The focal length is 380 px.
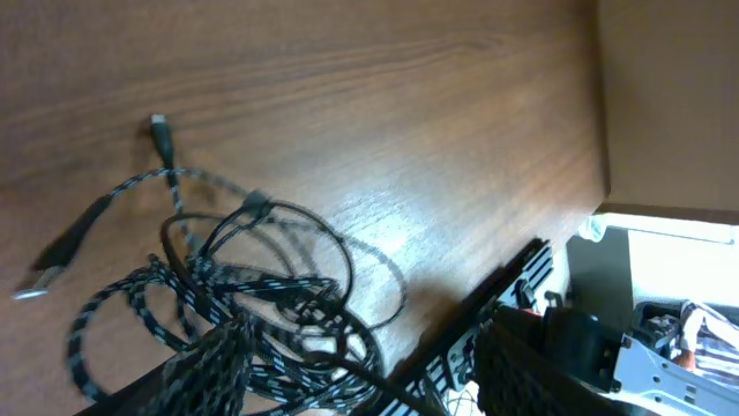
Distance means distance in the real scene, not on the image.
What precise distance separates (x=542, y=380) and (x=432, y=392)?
410 millimetres

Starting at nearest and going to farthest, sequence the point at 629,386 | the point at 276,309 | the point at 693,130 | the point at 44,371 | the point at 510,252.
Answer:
the point at 44,371 < the point at 276,309 < the point at 629,386 < the point at 510,252 < the point at 693,130

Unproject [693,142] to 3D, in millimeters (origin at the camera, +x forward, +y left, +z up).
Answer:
(701, -610, 125)

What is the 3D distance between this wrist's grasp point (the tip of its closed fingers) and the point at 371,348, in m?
0.321

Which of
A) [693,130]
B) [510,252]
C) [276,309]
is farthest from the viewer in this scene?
[693,130]

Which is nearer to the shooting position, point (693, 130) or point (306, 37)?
point (306, 37)

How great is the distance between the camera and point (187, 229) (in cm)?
27.7

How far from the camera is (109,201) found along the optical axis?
9.62 inches

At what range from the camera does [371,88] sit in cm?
38.1

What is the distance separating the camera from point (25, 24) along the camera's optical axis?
0.705 ft

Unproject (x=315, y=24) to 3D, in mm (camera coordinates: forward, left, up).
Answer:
(335, 49, 165)

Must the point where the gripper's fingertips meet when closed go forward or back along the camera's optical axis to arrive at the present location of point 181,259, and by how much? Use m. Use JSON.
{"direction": "forward", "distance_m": 0.181}

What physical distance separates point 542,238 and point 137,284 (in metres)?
0.594

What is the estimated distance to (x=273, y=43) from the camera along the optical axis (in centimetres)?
31.1

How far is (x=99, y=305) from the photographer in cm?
24.5

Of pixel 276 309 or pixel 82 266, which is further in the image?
pixel 276 309

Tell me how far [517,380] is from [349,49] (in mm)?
346

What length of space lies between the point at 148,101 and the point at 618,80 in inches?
33.65

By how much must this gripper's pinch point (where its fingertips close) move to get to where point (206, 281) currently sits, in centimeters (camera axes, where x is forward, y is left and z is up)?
(18.2, 12.1, -2.0)

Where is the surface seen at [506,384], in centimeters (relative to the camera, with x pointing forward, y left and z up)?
(8.1, -3.0, -3.8)

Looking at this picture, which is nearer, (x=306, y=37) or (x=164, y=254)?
(x=164, y=254)

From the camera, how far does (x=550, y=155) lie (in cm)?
64.1

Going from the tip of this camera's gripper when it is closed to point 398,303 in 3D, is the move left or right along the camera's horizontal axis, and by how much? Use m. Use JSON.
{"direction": "right", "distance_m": 0.033}

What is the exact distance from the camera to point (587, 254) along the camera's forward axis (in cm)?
267.6

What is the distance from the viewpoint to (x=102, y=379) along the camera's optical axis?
0.813 ft

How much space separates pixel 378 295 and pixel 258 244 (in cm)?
15.0
